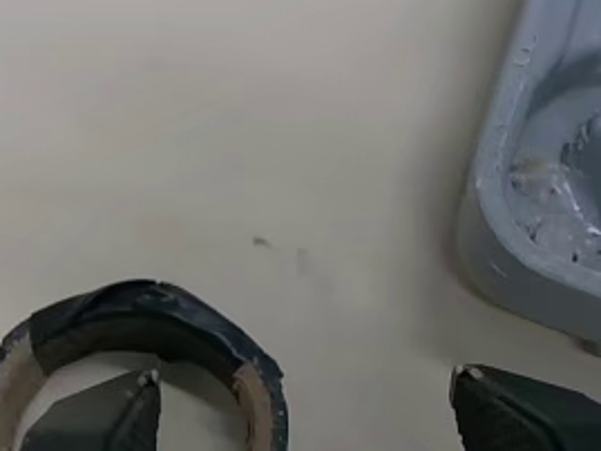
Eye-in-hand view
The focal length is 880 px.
Say how far the surface at (43, 327) is from the small black tape roll at (197, 344). [m]
Approx. 0.020 meters.
From the camera, how far is the small black tape roll at (197, 344)? [m]
Approx. 0.117 meters.
Length of the straight line joining the surface at (289, 173) and the surface at (439, 101)? [m]
Approx. 0.029 meters.
Looking at this photo, what's the depth of the surface at (141, 168)? [m]
Approx. 0.142 meters.
